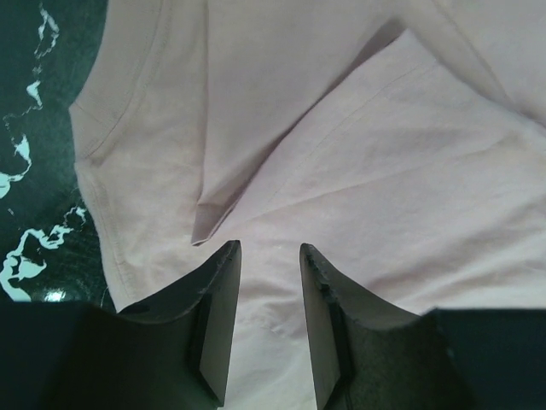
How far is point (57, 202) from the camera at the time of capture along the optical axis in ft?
0.656

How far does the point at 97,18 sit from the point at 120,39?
0.042ft

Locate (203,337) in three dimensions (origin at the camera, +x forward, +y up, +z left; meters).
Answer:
(0.079, -0.031, 0.017)

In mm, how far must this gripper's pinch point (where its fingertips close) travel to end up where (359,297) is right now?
67

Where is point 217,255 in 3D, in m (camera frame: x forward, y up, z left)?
(0.124, -0.018, 0.021)

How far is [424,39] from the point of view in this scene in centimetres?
17.9

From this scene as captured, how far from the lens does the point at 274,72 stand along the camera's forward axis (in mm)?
179

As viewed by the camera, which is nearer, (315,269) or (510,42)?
(315,269)

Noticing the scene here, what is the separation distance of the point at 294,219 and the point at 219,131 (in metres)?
0.077

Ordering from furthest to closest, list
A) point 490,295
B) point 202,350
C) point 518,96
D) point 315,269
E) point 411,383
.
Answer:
point 490,295 > point 518,96 > point 315,269 > point 202,350 > point 411,383

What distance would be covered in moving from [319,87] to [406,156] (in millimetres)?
73

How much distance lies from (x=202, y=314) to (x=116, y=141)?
0.144 metres

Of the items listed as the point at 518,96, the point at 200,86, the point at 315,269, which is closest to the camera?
the point at 315,269

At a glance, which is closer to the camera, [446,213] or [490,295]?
[446,213]

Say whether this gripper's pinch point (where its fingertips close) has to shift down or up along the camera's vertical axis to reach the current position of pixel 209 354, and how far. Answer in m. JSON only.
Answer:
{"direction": "down", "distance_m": 0.020}

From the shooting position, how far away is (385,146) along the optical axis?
0.206 m

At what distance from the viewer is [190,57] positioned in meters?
0.171

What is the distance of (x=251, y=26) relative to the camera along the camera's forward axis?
167mm

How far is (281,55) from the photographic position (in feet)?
0.573

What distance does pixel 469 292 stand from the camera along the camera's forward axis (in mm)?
275

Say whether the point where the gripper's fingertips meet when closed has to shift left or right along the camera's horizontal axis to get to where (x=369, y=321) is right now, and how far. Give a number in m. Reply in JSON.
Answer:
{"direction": "right", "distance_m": 0.021}

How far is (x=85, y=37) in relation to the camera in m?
0.161

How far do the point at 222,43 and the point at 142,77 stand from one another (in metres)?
0.045

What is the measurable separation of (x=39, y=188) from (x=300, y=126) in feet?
0.518

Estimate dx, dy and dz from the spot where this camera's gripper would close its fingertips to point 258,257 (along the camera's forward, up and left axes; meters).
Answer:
(0.087, -0.016, 0.009)

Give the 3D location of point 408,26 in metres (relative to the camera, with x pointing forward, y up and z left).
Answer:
(0.175, 0.096, -0.071)

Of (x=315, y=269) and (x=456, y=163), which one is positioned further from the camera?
(x=456, y=163)
